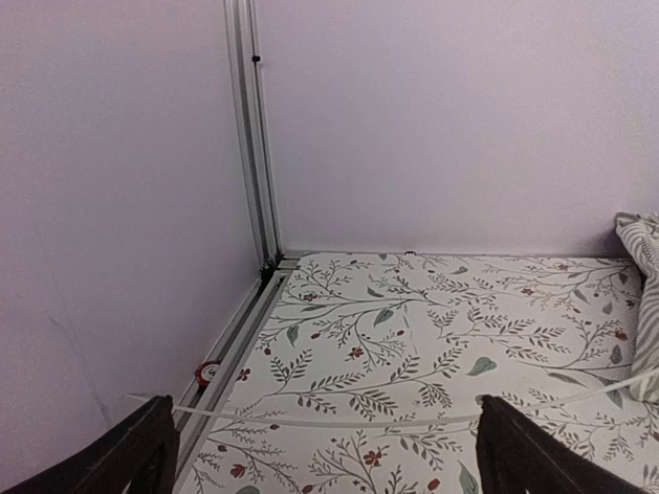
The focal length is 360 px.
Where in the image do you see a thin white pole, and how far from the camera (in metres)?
(339,425), 0.253 metres

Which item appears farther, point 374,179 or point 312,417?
point 374,179

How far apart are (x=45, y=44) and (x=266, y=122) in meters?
0.33

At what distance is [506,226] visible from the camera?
0.47m

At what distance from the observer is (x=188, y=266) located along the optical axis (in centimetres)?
35.9

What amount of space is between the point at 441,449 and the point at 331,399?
0.10 m

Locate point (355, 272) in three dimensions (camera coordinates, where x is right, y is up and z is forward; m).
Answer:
(0.034, -0.033, 0.457)

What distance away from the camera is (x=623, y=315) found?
31.2 centimetres

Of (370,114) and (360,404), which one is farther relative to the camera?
(370,114)

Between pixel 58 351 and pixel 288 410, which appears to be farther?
pixel 288 410

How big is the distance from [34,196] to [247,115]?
327 mm

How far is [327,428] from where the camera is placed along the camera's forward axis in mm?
251

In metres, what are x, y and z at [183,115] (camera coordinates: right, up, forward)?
(-0.150, 0.135, 0.330)

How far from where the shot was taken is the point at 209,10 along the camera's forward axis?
34.4 cm

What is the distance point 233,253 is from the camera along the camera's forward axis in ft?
1.52

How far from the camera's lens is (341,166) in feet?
1.58

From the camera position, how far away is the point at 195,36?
12.93 inches

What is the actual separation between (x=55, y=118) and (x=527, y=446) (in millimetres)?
288
